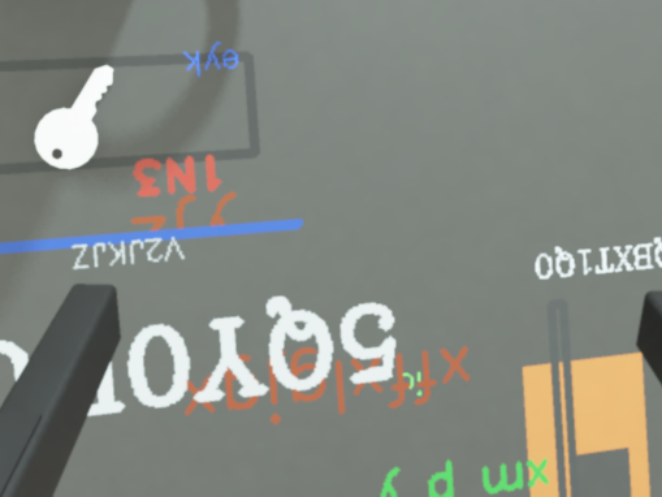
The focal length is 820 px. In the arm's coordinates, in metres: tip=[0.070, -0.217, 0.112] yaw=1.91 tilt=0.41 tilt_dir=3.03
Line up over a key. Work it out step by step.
Key: pixel (73, 125)
Where the gripper would land: (268, 241)
Gap right in the picture ≈ -0.068 m
Gap up in the picture ≈ 0.040 m
Picture right, in the arm's axes = (cos(yaw), sin(yaw)) = (cos(1.91), sin(1.91)) = (-0.333, 0.943)
Picture up, in the arm's axes = (-sin(yaw), cos(yaw)) = (-0.943, -0.333)
Move = gap right * picture right + gap up * picture up = -0.068 * (-0.333, 0.943) + 0.040 * (-0.943, -0.333) = (-0.015, -0.077) m
Target = tip + move = (0.070, -0.217) + (-0.015, -0.077) = (0.055, -0.294) m
Distance to move = sqrt((-0.015)^2 + (-0.077)^2) = 0.078 m
Lined up before moving (within 0.02 m)? 0.078 >= 0.02, so no
